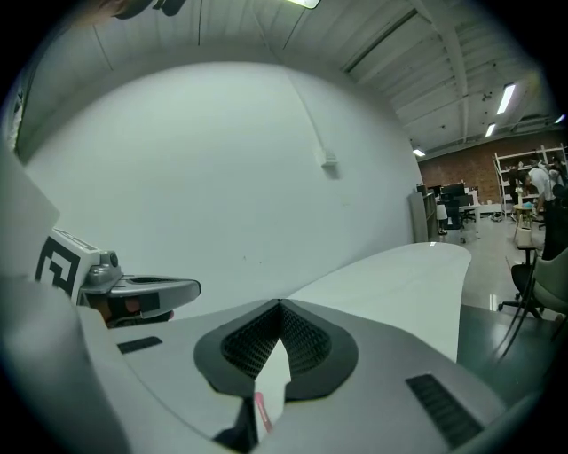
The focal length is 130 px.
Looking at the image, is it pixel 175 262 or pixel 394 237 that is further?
pixel 394 237

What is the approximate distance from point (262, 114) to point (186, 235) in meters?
0.632

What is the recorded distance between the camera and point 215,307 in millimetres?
442

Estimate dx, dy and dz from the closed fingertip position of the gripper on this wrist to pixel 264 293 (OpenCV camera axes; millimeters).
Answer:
(-61, 192, 409)

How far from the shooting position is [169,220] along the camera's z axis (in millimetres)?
396

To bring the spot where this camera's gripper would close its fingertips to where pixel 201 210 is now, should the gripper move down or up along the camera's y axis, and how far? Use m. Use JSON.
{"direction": "up", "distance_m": 0.131}

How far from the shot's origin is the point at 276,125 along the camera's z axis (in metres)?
0.549

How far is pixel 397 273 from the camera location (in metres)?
0.433

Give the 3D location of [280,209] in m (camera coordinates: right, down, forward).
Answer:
(-0.008, -0.093, 0.549)

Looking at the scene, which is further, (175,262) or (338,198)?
(338,198)

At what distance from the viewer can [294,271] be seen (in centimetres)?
56.6

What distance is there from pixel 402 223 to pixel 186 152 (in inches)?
60.71

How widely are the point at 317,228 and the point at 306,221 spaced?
6.5 cm

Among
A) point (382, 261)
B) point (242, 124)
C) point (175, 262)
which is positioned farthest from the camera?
point (382, 261)

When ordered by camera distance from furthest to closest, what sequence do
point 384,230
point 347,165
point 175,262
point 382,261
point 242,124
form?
point 384,230
point 347,165
point 382,261
point 242,124
point 175,262

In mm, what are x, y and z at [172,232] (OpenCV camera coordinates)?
(-385, 1, 401)

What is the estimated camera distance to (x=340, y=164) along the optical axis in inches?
26.88

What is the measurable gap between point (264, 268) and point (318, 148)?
64.7 cm

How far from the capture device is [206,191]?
44.6 centimetres

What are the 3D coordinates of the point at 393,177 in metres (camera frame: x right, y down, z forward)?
(0.967, -0.473, 0.927)

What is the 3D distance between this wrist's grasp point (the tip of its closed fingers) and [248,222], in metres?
0.424

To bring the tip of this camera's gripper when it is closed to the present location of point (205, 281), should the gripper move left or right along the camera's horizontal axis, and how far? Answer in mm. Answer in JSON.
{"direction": "left", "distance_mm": 270}

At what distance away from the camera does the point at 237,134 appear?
1.591ft

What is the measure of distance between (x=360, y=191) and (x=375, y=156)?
42.0cm

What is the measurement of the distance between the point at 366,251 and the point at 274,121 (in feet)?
2.881

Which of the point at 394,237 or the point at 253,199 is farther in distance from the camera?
the point at 394,237

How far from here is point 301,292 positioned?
0.539 metres
